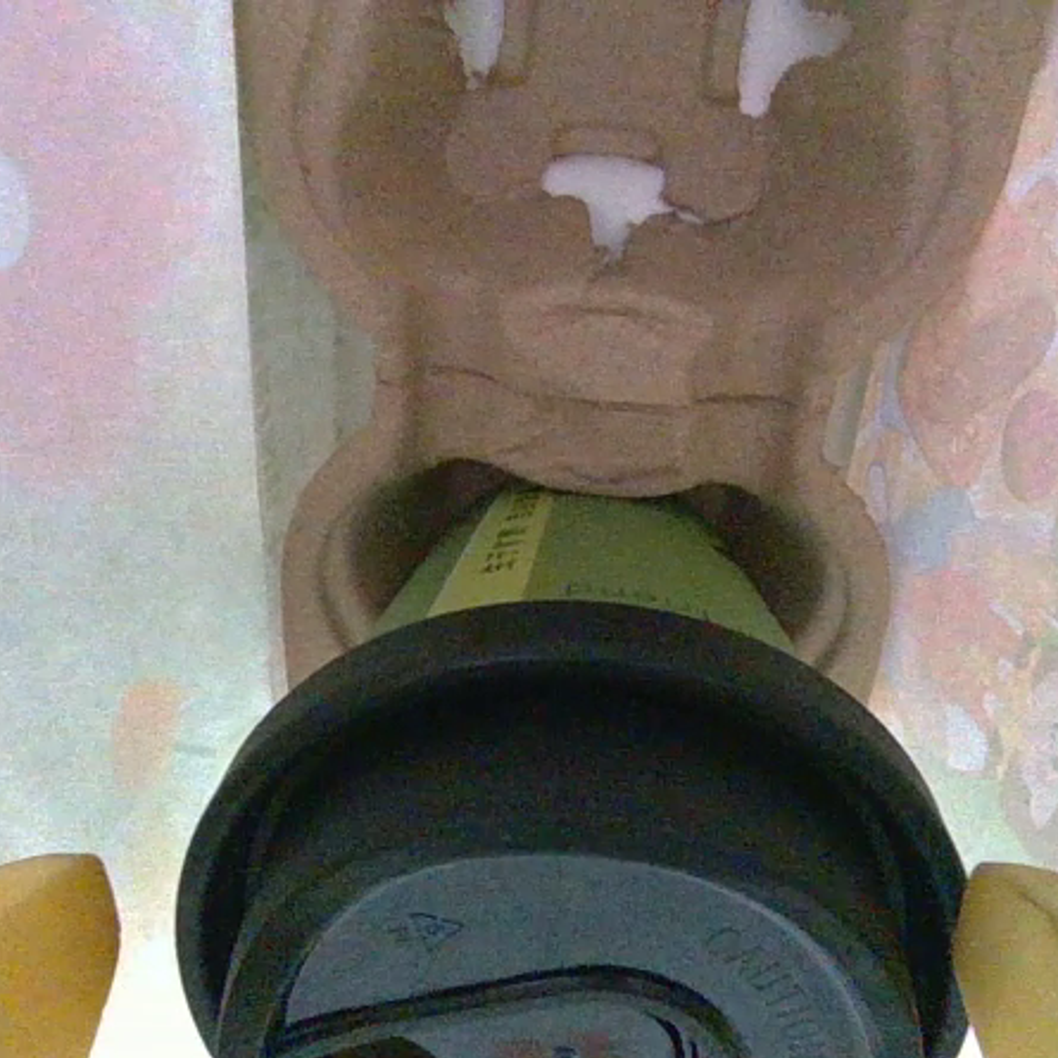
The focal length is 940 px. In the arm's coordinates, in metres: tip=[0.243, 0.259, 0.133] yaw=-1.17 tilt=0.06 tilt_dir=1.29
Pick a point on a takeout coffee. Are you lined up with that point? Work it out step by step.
Takeout coffee: at (569, 761)
Spot straight below the gripper: (541, 904)
Error right in the image ≈ 0.002 m
Error up in the image ≈ 0.018 m
Image right, in the arm's axes = (cos(yaw), sin(yaw)) = (cos(-1.17), sin(-1.17)) = (0.390, -0.921)
Image up, in the arm's axes = (-sin(yaw), cos(yaw)) = (0.921, 0.390)
Move = error right · image right + error up · image up = 0.002 · (0.390, -0.921) + 0.018 · (0.921, 0.390) = (0.017, 0.005) m
Goal = tip + move = (0.243, 0.259) + (0.017, 0.005) = (0.260, 0.264) m
Distance to move = √(0.017² + 0.005²) = 0.018 m
Lined up (within 0.02 m)? 0.018 < 0.02, so yes
